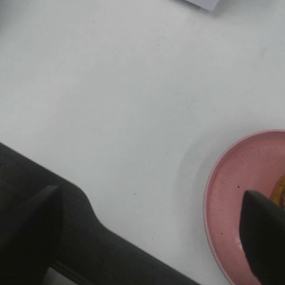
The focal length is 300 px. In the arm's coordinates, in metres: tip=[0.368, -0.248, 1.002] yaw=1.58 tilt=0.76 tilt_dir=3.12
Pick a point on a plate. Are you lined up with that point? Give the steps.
Plate: pixel (245, 177)
Spot straight below the gripper: (142, 241)
Gap right in the picture ≈ 0.126 m
Gap up in the picture ≈ 0.074 m
Picture right, in the arm's axes = (cos(yaw), sin(yaw)) = (cos(1.58), sin(1.58)) = (-0.009, 1.000)
Picture up, in the arm's axes = (-sin(yaw), cos(yaw)) = (-1.000, -0.009)
Move = gap right × picture right + gap up × picture up = 0.126 × (-0.009, 1.000) + 0.074 × (-1.000, -0.009) = (-0.075, 0.125) m
New position = tip + move = (0.368, -0.248) + (-0.075, 0.125) = (0.293, -0.123) m
Length of the move = √((-0.075)² + 0.125²) = 0.146 m
Lined up (within 0.02 m)? 0.146 ≥ 0.02, so no
